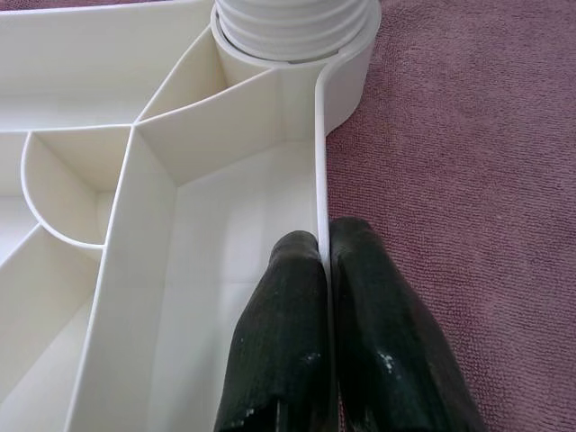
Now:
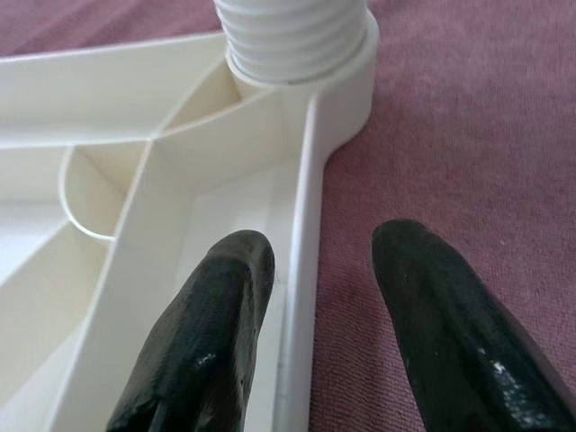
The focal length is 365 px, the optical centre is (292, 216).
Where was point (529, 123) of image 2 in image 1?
[514, 98]
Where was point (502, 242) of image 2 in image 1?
[498, 216]
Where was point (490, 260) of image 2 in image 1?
[489, 234]
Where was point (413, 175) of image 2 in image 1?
[409, 154]
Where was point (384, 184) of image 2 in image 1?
[382, 164]
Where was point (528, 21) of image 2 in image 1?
out of view
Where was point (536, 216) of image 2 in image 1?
[527, 190]
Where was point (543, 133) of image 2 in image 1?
[527, 108]
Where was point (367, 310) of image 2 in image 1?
hidden
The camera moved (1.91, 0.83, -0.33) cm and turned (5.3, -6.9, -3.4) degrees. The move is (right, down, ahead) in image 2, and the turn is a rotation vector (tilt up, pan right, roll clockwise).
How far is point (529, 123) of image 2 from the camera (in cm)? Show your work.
Same point in image 1: (514, 98)
Lens distortion: small
Without the rotation = (514, 98) rotated by (-5.3, 6.9, 3.4) degrees = (579, 141)
Parallax in x = 579 − 529 = 50 px
Pixels from centre = 579 − 292 = 287 px
Depth = (focal length × move right − pixels from centre × move ahead) ÷ parallax = (365 × 1.91 − 287 × (-0.33)) ÷ 50 = (697.15 − (-94.71)) ÷ 50 = 791.86 ÷ 50 = 15.8 cm
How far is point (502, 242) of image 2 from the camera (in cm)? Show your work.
Same point in image 1: (498, 216)
Lens distortion: small
Without the rotation = (498, 216) rotated by (-5.3, 6.9, 3.4) degrees = (561, 266)
Parallax in x = 561 − 502 = 59 px
Pixels from centre = 561 − 292 = 269 px
Depth = (focal length × move right − pixels from centre × move ahead) ÷ parallax = (365 × 1.91 − 269 × (-0.33)) ÷ 59 = (697.15 − (-88.77)) ÷ 59 = 785.92 ÷ 59 = 13.3 cm
